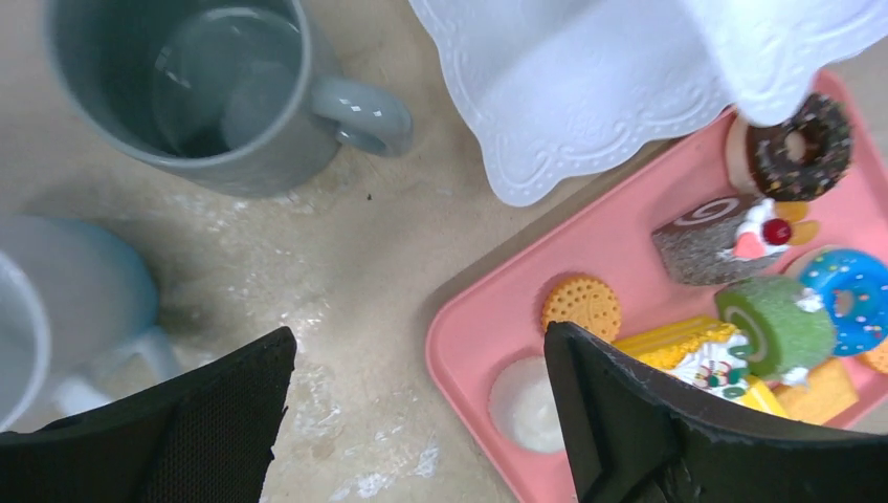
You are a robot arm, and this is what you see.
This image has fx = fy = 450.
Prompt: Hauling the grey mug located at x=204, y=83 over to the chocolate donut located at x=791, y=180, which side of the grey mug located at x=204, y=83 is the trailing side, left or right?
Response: left

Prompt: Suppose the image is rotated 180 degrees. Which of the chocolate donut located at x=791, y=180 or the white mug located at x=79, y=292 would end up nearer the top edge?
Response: the white mug

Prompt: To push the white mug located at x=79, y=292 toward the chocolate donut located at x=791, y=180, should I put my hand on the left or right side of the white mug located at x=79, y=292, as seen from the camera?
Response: left

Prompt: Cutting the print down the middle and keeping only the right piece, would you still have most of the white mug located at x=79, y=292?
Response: no

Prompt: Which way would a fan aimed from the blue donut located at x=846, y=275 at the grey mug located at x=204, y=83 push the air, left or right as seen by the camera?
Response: left

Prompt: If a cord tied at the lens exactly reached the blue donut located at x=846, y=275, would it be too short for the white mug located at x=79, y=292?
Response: no

